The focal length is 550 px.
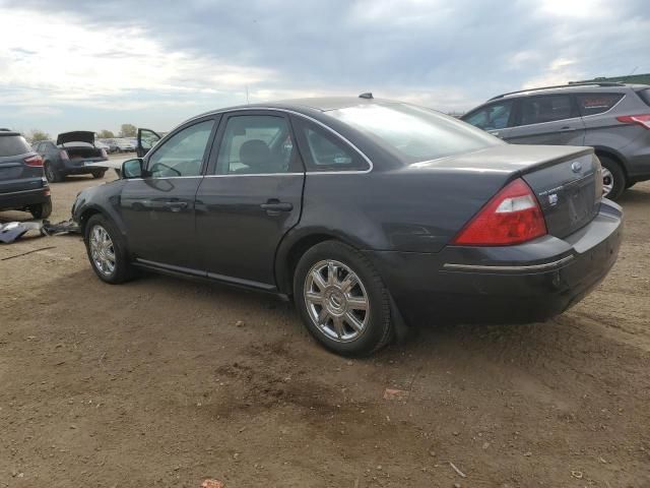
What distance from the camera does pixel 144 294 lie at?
16.2 ft

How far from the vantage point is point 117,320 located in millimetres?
4320

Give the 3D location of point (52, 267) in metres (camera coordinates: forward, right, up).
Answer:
(6.07, -3.01, -0.26)

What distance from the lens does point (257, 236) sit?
3.68 m

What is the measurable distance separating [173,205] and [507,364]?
2706 millimetres

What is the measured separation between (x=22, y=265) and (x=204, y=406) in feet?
14.1

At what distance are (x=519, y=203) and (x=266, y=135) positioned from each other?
6.02 feet

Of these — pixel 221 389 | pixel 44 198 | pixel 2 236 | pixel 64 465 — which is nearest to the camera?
pixel 64 465

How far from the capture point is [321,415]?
284 centimetres

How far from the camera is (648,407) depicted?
2.70 meters

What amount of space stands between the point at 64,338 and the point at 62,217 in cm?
675

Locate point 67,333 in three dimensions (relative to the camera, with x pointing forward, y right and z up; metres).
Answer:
(4.11, -1.92, -0.67)

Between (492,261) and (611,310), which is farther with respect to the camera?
(611,310)

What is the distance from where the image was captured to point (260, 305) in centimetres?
445

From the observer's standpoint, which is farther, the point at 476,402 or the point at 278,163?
the point at 278,163

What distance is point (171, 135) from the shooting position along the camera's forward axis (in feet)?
15.0

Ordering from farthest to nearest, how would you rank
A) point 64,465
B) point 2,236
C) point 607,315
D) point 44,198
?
point 44,198 > point 2,236 > point 607,315 > point 64,465

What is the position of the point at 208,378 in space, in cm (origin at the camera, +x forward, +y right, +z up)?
(329, -70, -81)

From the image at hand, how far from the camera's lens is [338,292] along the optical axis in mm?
3291

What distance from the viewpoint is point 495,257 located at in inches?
105

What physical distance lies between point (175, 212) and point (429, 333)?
7.05ft

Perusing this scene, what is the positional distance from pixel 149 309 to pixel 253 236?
1393 mm
